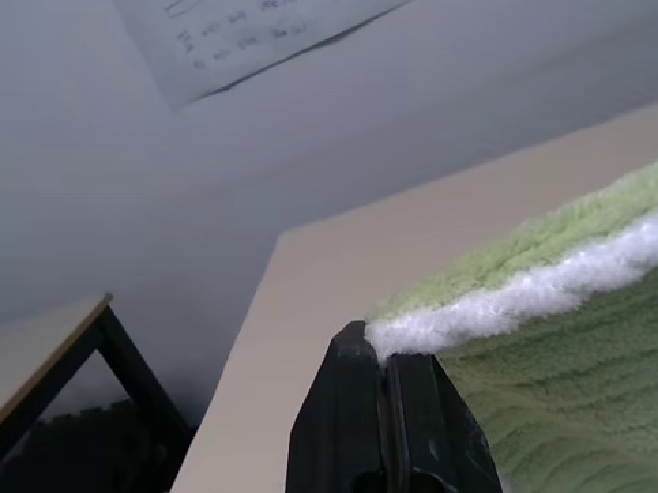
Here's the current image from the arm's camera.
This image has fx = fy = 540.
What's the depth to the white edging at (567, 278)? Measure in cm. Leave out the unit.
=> 9.4
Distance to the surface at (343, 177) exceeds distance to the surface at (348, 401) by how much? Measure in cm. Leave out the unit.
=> 118.6
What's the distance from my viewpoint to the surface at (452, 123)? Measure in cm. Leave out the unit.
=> 118.1
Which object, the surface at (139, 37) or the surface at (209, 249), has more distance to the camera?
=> surface at (209, 249)
